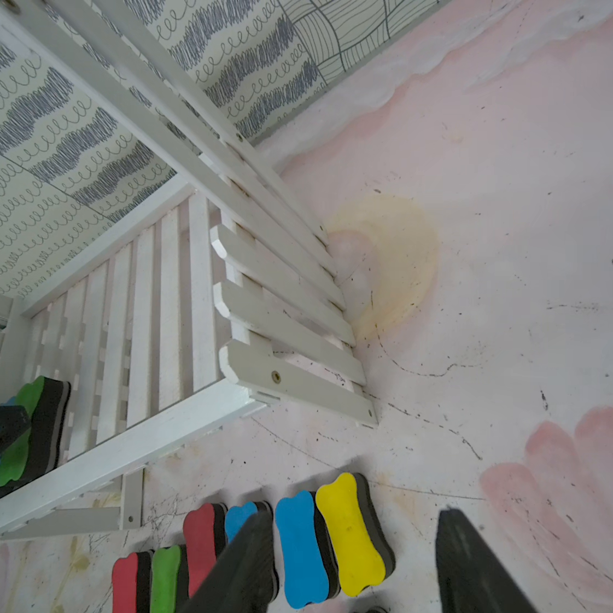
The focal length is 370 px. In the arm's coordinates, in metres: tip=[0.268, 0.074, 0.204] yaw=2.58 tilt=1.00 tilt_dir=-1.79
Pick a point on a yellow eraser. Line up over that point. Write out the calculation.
Yellow eraser: pixel (361, 548)
Spot straight below the gripper: (482, 519)
Error right in the image ≈ -0.081 m
Error up in the image ≈ -0.017 m
Image right, in the arm's axes = (cos(yaw), sin(yaw)) = (cos(2.58), sin(2.58)) = (-0.846, 0.533)
Image up, in the arm's axes = (-sin(yaw), cos(yaw)) = (-0.533, -0.846)
Move = error right · image right + error up · image up = -0.081 · (-0.846, 0.533) + (-0.017) · (-0.533, -0.846) = (0.078, -0.029) m
Goal = tip + move = (0.268, 0.074) + (0.078, -0.029) = (0.346, 0.045) m
Length of the move = √(0.078² + (-0.029)²) = 0.083 m
Lined up already (within 0.02 m)? 0.083 ≥ 0.02, so no
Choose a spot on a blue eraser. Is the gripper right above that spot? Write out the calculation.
Blue eraser: pixel (309, 568)
Spot straight below the gripper: (482, 519)
Error right in the image ≈ -0.125 m
Error up in the image ≈ -0.032 m
Image right, in the arm's axes = (cos(yaw), sin(yaw)) = (cos(2.58), sin(2.58)) = (-0.846, 0.533)
Image up, in the arm's axes = (-sin(yaw), cos(yaw)) = (-0.533, -0.846)
Move = error right · image right + error up · image up = -0.125 · (-0.846, 0.533) + (-0.032) · (-0.533, -0.846) = (0.123, -0.040) m
Goal = tip + move = (0.268, 0.074) + (0.123, -0.040) = (0.391, 0.034) m
Length of the move = √(0.123² + (-0.040)²) = 0.129 m
Lined up (within 0.02 m)? 0.129 ≥ 0.02, so no
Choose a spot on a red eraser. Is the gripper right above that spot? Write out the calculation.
Red eraser: pixel (204, 523)
Spot straight below the gripper: (482, 519)
Error right in the image ≈ -0.240 m
Error up in the image ≈ -0.006 m
Image right, in the arm's axes = (cos(yaw), sin(yaw)) = (cos(2.58), sin(2.58)) = (-0.846, 0.533)
Image up, in the arm's axes = (-sin(yaw), cos(yaw)) = (-0.533, -0.846)
Move = error right · image right + error up · image up = -0.240 · (-0.846, 0.533) + (-0.006) · (-0.533, -0.846) = (0.206, -0.123) m
Goal = tip + move = (0.268, 0.074) + (0.206, -0.123) = (0.474, -0.049) m
Length of the move = √(0.206² + (-0.123)²) = 0.240 m
Lined up (within 0.02 m)? 0.240 ≥ 0.02, so no
